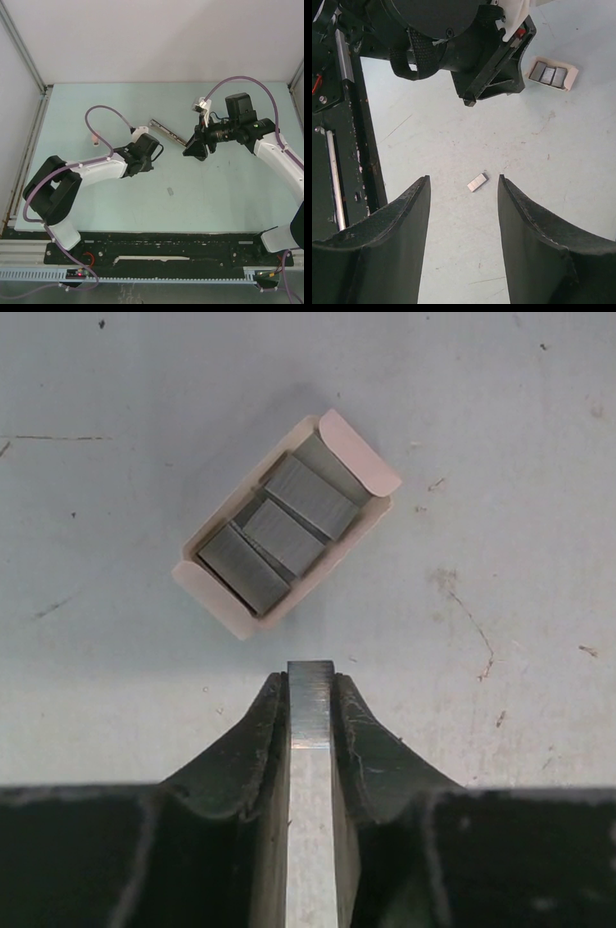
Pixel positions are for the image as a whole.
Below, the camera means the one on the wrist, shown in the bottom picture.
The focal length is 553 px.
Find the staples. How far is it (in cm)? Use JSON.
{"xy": [283, 532], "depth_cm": 16.6}
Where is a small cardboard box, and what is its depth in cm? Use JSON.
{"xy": [213, 588], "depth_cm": 16.1}
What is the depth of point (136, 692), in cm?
17.5
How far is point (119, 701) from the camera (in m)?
0.175
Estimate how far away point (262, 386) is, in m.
0.161
